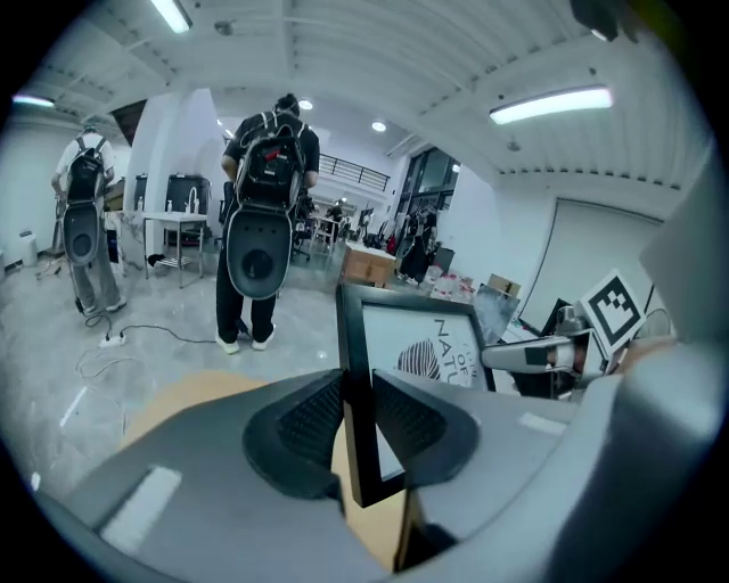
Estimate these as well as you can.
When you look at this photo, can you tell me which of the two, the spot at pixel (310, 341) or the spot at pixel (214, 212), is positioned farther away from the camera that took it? The spot at pixel (214, 212) is further.
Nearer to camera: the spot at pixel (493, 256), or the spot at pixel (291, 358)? The spot at pixel (291, 358) sits closer.
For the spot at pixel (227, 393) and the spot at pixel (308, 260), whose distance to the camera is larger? The more distant is the spot at pixel (308, 260).
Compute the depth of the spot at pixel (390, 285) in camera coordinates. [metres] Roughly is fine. 2.9 metres or so.
